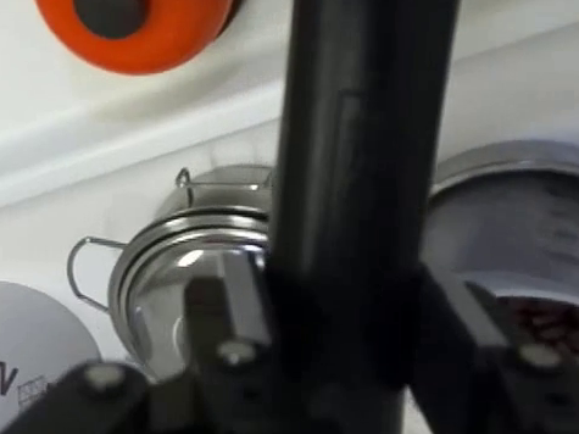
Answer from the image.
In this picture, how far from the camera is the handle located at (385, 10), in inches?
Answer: ~5.6 inches.
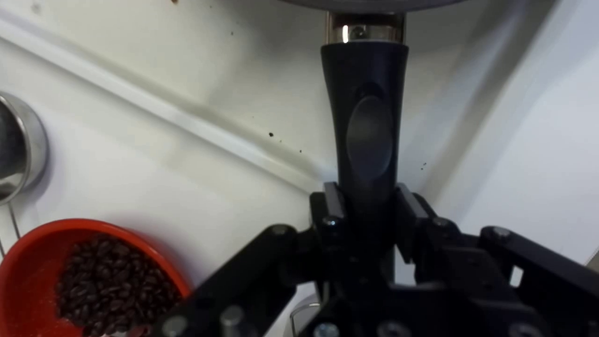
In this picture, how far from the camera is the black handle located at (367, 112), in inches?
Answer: ~5.7 inches.
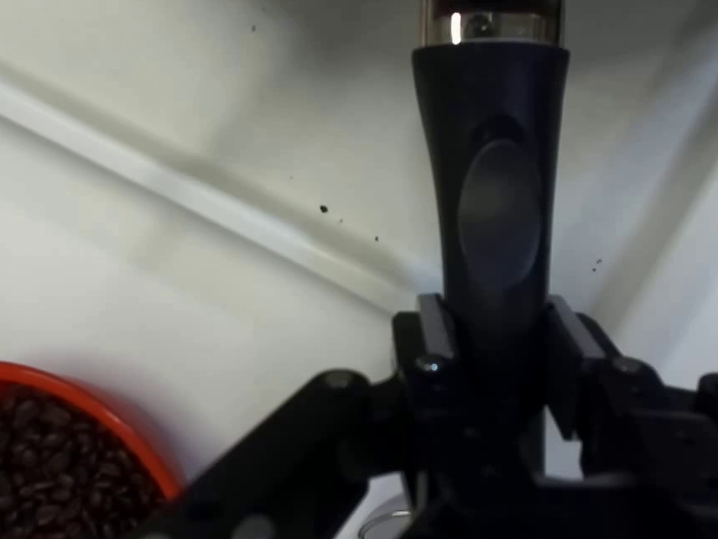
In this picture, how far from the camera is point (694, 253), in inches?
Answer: ~8.7 inches.
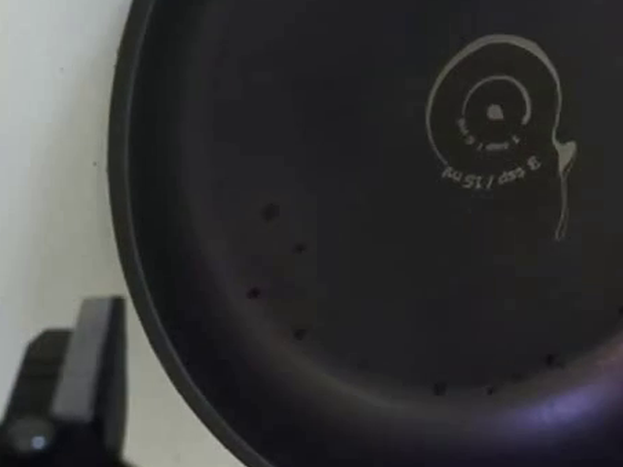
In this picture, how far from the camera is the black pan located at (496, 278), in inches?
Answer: ~16.5 inches.
